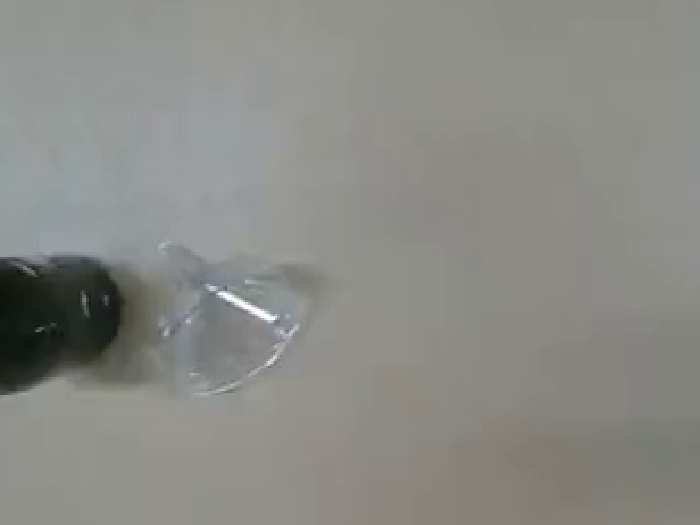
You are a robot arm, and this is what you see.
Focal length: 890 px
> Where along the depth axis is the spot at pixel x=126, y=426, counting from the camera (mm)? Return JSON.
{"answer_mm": 669}
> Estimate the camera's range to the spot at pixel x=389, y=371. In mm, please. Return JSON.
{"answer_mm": 657}
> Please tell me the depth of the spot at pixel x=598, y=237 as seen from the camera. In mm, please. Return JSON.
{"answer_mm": 646}
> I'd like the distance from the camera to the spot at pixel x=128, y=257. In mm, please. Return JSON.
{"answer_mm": 666}
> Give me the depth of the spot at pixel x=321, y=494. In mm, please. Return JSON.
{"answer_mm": 662}
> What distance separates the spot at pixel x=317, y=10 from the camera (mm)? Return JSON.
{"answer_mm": 655}
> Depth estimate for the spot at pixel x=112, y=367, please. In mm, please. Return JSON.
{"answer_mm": 669}
